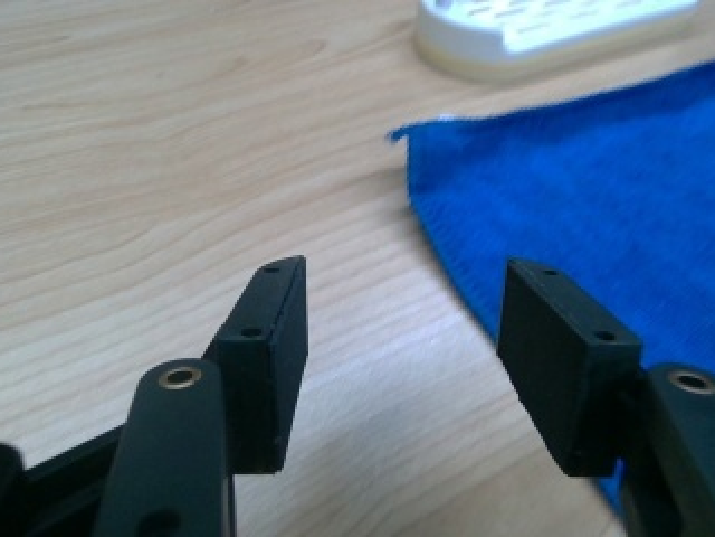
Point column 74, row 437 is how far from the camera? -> ~12.5 centimetres
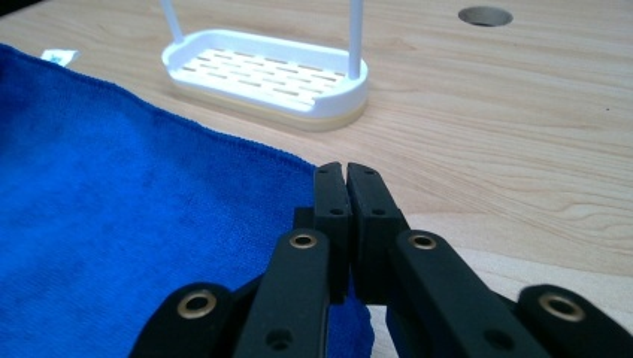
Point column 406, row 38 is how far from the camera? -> ~29.7 centimetres
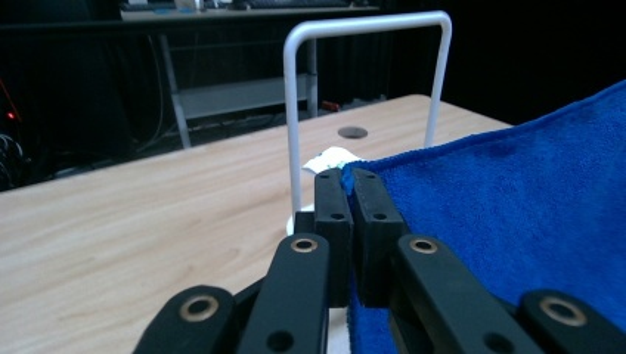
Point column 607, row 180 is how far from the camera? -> ~17.4 centimetres
